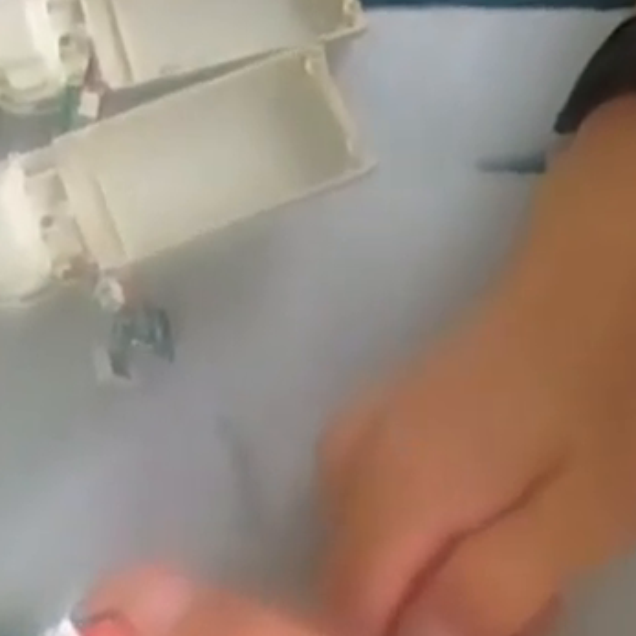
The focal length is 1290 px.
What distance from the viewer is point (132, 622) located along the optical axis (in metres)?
0.235

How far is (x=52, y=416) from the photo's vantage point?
32.7cm

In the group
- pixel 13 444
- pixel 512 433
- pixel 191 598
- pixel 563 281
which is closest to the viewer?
pixel 191 598

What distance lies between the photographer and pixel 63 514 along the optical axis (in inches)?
12.72

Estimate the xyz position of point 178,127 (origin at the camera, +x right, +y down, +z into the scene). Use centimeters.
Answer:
(-3.6, -5.0, 33.3)

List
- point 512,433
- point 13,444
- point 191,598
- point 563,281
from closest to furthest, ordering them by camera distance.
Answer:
1. point 191,598
2. point 512,433
3. point 563,281
4. point 13,444

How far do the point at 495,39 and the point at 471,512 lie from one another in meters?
0.163

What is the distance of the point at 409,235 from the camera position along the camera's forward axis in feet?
1.081

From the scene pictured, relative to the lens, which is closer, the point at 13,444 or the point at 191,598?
the point at 191,598

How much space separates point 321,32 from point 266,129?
0.038 meters

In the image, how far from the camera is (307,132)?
336 millimetres

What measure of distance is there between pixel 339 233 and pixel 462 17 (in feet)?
0.283

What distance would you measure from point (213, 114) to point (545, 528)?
0.458ft

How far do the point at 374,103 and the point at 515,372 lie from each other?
0.357 feet

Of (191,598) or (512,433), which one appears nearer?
(191,598)

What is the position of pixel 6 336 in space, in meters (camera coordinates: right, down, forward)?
(-0.079, 0.005, 0.328)

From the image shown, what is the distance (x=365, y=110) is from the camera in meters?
0.355

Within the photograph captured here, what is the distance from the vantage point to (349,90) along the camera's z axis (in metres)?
0.354

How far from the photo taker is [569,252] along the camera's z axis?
0.300m

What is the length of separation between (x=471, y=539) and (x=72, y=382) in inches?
4.68

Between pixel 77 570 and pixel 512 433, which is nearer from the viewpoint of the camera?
pixel 512 433

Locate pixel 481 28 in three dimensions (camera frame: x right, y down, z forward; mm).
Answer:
(47, -83, 370)

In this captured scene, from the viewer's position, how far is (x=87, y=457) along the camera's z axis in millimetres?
326
